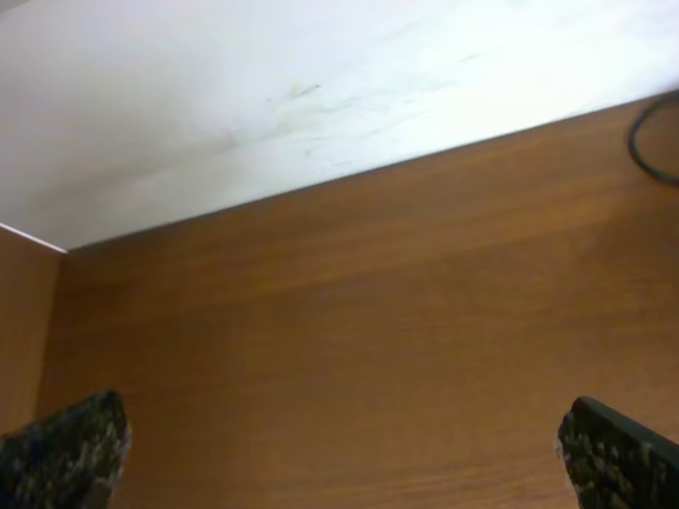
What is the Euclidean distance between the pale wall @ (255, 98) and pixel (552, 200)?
15 in
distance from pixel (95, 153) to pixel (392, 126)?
15 in
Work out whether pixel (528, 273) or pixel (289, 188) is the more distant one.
pixel (289, 188)
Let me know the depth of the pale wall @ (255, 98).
20 in
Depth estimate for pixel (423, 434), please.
20 in
